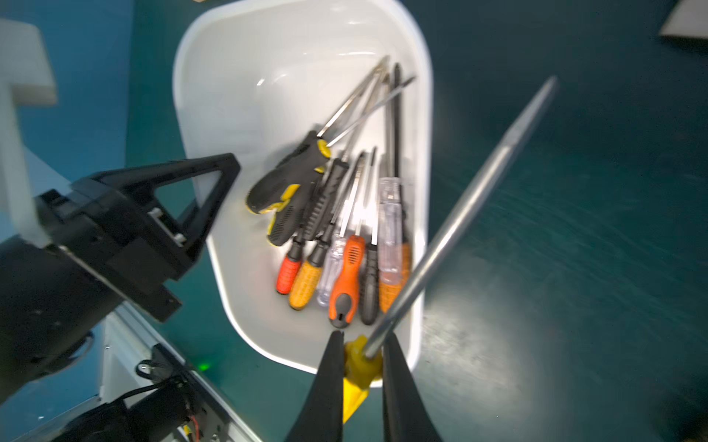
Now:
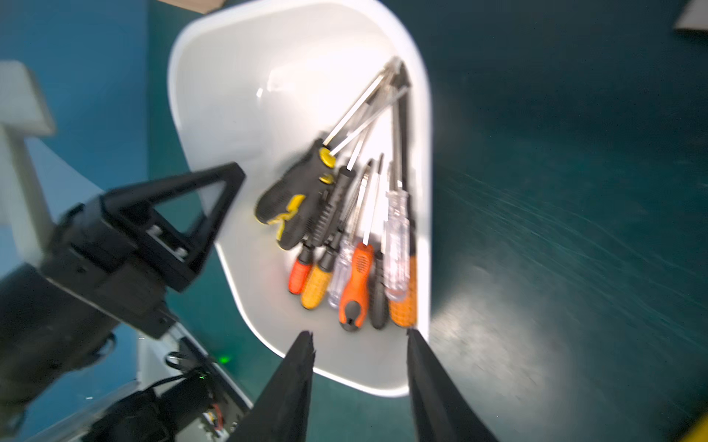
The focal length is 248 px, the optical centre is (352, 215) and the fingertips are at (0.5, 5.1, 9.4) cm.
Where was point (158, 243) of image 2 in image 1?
[158, 225]
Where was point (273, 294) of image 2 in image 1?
[259, 294]
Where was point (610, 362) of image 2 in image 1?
[608, 347]
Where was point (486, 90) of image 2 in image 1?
[488, 84]
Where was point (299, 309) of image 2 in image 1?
[287, 309]
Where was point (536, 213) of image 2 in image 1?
[535, 203]
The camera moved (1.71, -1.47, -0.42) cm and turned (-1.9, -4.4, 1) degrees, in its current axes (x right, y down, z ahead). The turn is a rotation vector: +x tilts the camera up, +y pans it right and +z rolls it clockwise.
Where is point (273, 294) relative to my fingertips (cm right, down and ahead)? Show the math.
Match in image 1: (259, 294)
Lens distortion: small
Corrected for the turn = (259, 294) rotated by (1.9, 4.4, -1) degrees = (282, 285)
Shift in x = 282 - 273 = 9 px, too small to triangulate
Depth by eye ~ 23.8 cm
Right of the camera ~ -7.6 cm
Down from the camera ~ 7.1 cm
Offset = (right, down, depth) - fingertips = (-7.6, 7.1, 23.8) - (0.5, 5.1, 9.4) = (-8.1, 2.0, 14.4) cm
Between the fingers? no
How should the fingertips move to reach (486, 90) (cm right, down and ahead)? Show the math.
Match in image 1: (488, 84)
Lens distortion: small
Corrected for the turn = (488, 84) rotated by (1.9, 4.4, -1) degrees = (514, 64)
Shift in x = 514 - 486 = 28 px
Pixels from centre = 514 - 352 = 162 px
Depth = (focal length * move right - pixels from centre * move ahead) / shift = (248 * 1.71 - 162 * (-0.42)) / 28 = (424.08 - (-68.04)) / 28 = 492.12 / 28 = 17.6 cm
Right of the camera ~ 9.5 cm
Down from the camera ~ -8.3 cm
Offset = (right, down, depth) - fingertips = (9.5, -8.3, 17.6) - (0.5, 5.1, 9.4) = (9.0, -13.4, 8.2) cm
Between the fingers? no
